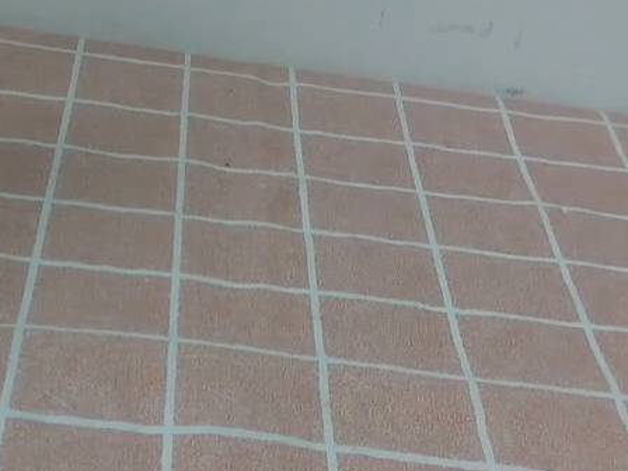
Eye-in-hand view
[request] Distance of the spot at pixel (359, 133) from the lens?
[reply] 0.557 m
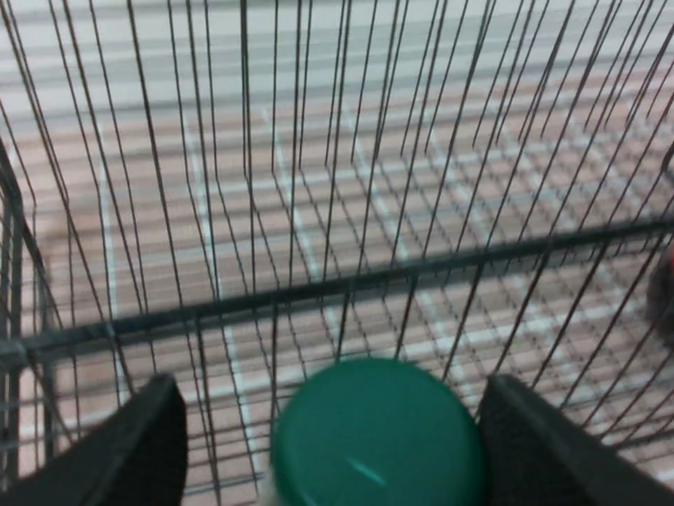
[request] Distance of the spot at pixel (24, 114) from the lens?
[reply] 0.372 m
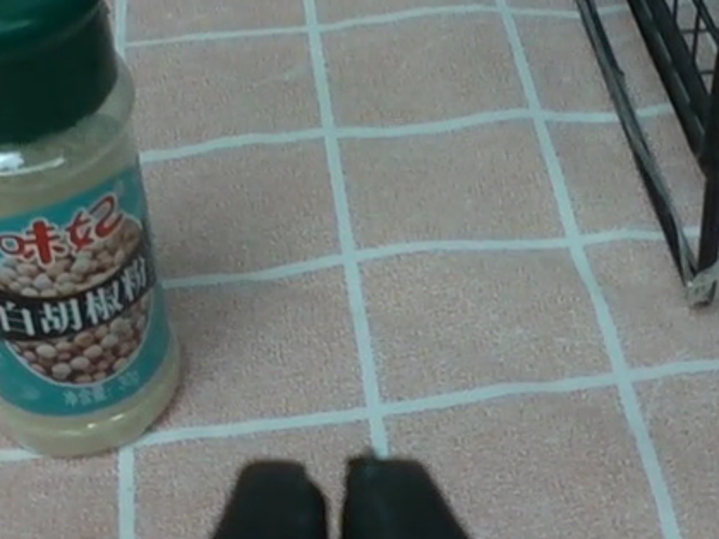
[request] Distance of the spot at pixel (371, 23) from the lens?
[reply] 0.392 m
